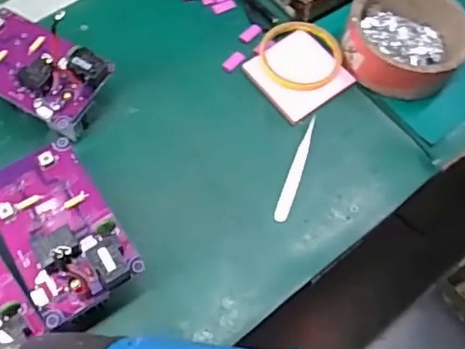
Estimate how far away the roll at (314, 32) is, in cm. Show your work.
Edges: (258, 55), (343, 56)
Real size parallel to the image plane ~ 9.1 cm
Apparent size = sqrt((343 - 258)**2 + (56 - 55)**2) = 85 px
Focal length ~ 560 px
Distance = focal length * real size / apparent size = 560 * 9.1 / 85 = 60.0 cm
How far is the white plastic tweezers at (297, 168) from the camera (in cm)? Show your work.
Edges: (315, 117), (278, 222)
Real size parallel to the image plane ~ 10.8 cm
Apparent size = sqrt((315 - 278)**2 + (222 - 117)**2) = 111 px
Distance = focal length * real size / apparent size = 560 * 10.8 / 111 = 54.5 cm
